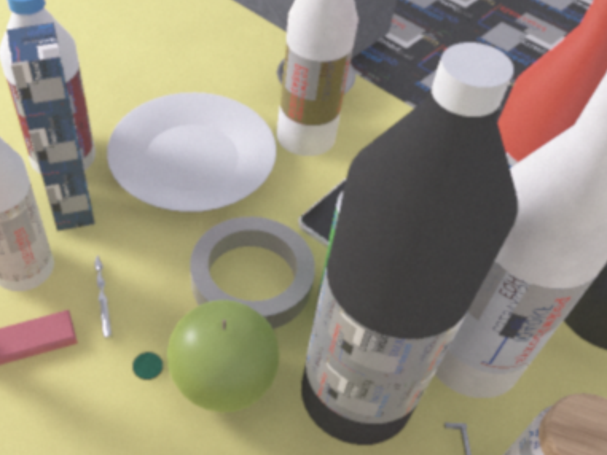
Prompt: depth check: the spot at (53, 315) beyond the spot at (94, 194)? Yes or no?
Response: no

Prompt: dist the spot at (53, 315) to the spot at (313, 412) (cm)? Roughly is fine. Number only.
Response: 22

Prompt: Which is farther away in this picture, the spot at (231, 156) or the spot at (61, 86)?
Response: spot at (231, 156)

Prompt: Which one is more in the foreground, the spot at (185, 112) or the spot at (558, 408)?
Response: spot at (558, 408)

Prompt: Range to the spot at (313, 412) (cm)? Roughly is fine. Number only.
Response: 53

